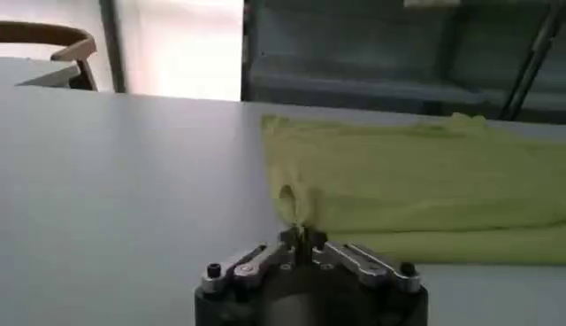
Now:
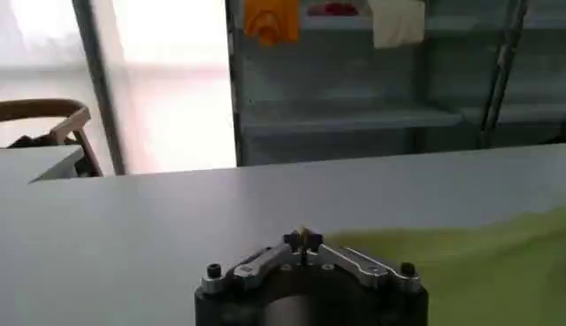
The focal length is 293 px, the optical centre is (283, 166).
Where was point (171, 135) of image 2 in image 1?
[177, 82]
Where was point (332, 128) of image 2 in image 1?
[346, 91]
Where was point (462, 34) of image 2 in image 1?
[502, 7]
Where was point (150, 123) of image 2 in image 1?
[157, 66]
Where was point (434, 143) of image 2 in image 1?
hidden
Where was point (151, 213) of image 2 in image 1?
[141, 128]
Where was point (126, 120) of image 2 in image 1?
[132, 60]
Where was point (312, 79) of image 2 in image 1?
[332, 38]
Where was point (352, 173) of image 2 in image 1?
[363, 122]
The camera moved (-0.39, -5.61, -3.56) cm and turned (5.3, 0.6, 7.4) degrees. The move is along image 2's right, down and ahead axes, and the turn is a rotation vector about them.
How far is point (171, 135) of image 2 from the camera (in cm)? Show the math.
Same point in image 1: (177, 82)
Lens distortion: small
Corrected for the turn = (177, 82) rotated by (-5.3, -0.6, -7.4) degrees = (168, 124)
Parallax in y = 124 - 135 = -11 px
Pixels from centre = 124 - 166 = -42 px
Depth = (focal length * move down - pixels from centre * move ahead) / parallax = (293 * (-5.61) - (-42) * (-3.56)) / (-11) = (-1643.73 - 149.52) / (-11) = -1793.25 / (-11) = 163.0 cm
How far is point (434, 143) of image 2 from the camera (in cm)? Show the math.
Same point in image 1: hidden, so can't triangulate
Depth: about 144.5 cm
